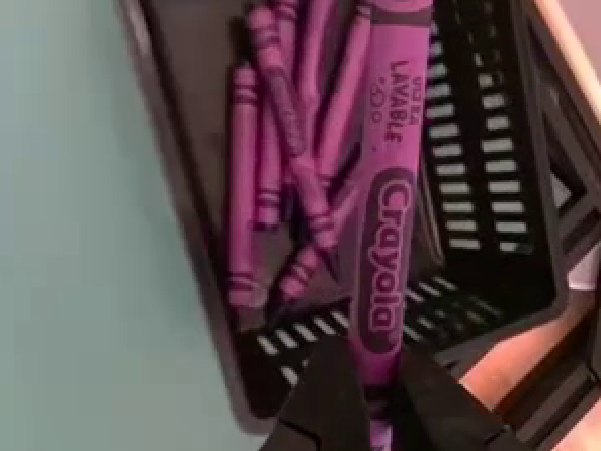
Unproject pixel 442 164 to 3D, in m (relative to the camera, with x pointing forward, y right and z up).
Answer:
(0.226, 0.049, 0.021)

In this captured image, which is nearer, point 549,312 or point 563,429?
point 549,312

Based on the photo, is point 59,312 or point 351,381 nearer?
point 351,381

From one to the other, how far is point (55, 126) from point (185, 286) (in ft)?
0.213

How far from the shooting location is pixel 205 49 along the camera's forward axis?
0.208 m

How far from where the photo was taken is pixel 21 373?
20.7 centimetres

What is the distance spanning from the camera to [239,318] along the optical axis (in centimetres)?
20.8

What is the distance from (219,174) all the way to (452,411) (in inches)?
5.67

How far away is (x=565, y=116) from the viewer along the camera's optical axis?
9.53 inches

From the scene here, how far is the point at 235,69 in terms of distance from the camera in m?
0.204

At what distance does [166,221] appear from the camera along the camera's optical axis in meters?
0.220

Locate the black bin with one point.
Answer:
(189, 203)

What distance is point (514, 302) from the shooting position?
0.204 meters

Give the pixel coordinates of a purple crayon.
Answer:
[389,162]

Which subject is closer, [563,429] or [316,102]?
[316,102]

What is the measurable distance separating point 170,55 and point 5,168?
61 millimetres

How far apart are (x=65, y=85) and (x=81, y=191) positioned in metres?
0.033

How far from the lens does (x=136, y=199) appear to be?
0.217 metres

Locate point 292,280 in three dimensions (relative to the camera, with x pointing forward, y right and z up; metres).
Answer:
(0.212, -0.003, -0.018)
